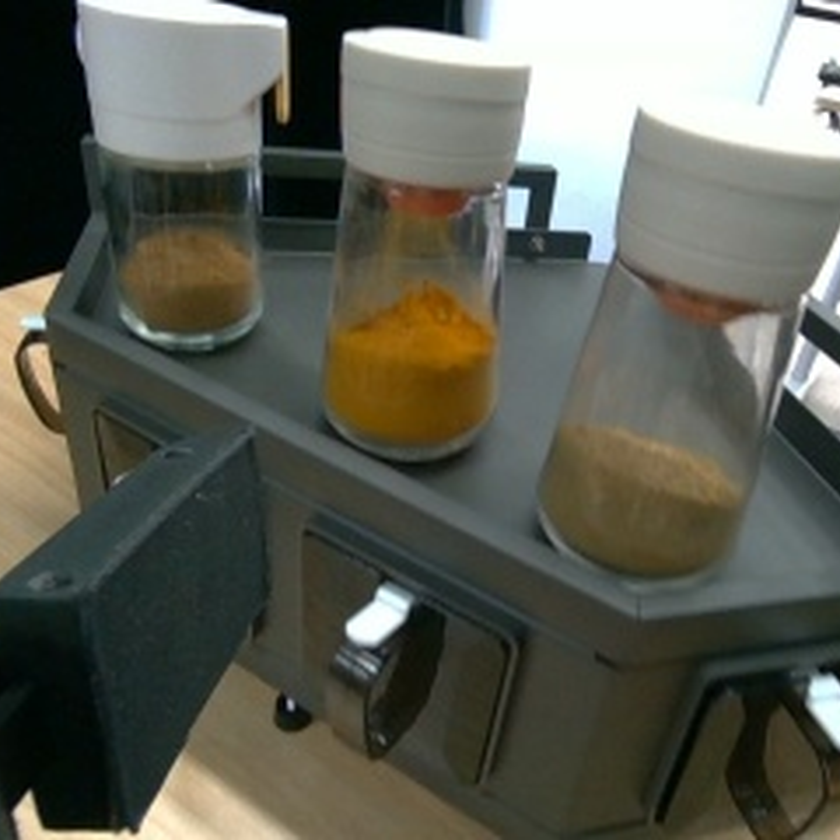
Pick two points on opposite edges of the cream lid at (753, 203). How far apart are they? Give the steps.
True size ≈ 5.1 cm
Edge pixels: (623, 177), (836, 220)
Size in pixels = sqrt((836 - 623)^2 + (220 - 177)^2) = 217 px
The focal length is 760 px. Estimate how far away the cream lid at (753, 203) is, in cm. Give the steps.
Depth = focal length * true size / size in pixels = 760 * 5.1 / 217 = 17.9 cm
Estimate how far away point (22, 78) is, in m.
1.186
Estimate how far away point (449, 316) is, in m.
0.251
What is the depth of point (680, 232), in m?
0.178
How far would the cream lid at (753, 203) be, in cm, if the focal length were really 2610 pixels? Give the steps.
Depth = focal length * true size / size in pixels = 2610 * 5.1 / 217 = 61.3 cm
